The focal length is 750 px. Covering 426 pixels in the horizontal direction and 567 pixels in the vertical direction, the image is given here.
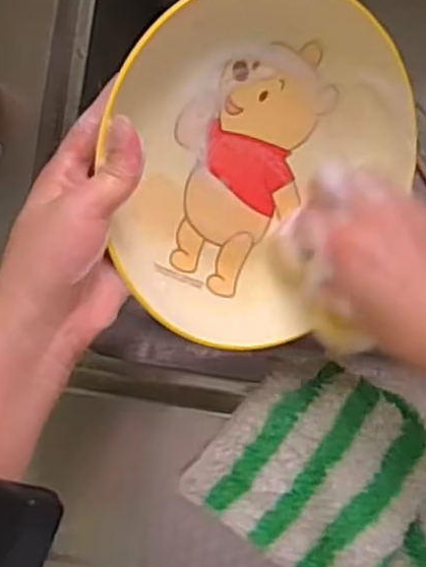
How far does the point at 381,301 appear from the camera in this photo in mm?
388

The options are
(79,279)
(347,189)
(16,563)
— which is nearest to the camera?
(16,563)

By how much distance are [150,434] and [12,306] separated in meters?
0.376

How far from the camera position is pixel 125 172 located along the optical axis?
1.154 feet

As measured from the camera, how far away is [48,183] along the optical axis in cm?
36.1

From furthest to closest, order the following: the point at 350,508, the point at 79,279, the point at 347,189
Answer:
the point at 350,508, the point at 347,189, the point at 79,279

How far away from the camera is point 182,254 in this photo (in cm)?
42.9

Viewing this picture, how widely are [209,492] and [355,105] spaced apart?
25.4cm

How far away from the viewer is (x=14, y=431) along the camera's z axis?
340 mm

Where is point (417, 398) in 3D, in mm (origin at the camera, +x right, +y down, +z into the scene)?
(137, 76, 512)

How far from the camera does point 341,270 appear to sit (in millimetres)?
399

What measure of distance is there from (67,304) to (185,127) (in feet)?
0.406

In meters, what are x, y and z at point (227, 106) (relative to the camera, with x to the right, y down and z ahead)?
(0.008, -0.100, 0.417)

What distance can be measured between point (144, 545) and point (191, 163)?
404 millimetres

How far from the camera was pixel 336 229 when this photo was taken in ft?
1.296

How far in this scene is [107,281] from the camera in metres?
0.370

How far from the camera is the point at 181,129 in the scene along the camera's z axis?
408 mm

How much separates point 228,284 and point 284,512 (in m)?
0.147

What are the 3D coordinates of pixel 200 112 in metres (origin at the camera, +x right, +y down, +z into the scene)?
(-0.007, -0.095, 0.409)

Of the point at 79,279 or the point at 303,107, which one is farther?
the point at 303,107

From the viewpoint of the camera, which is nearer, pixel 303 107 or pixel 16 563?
pixel 16 563

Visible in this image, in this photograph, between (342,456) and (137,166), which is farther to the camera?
(342,456)

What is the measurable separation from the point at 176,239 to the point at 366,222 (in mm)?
106
